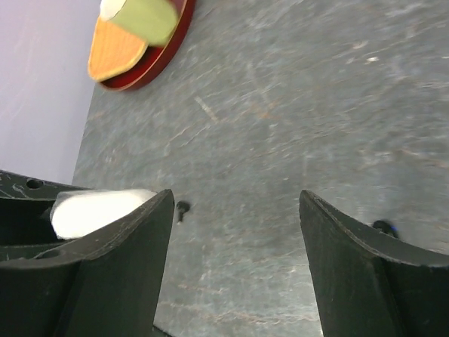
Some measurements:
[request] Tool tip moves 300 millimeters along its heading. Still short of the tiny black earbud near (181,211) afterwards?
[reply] No
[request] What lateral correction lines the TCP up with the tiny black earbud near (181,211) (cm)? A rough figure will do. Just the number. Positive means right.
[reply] -8
